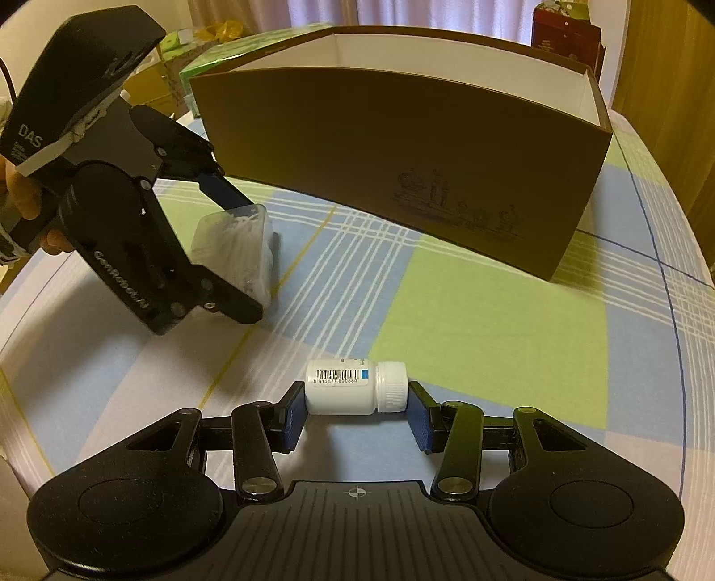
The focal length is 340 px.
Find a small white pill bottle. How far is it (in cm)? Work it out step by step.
Position in the image: (338, 386)
Edge pixels: (304, 386), (407, 386)
Span in pixels = 407 - 304 = 103 px
True span ≈ 4.2 cm
Distance from the camera = focal length · true span / span in pixels = 340 · 4.2 / 103 = 13.9 cm
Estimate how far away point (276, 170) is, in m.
0.273
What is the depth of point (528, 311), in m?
0.192
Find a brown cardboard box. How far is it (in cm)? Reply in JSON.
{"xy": [473, 142], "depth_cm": 16.0}
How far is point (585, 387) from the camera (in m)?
0.158
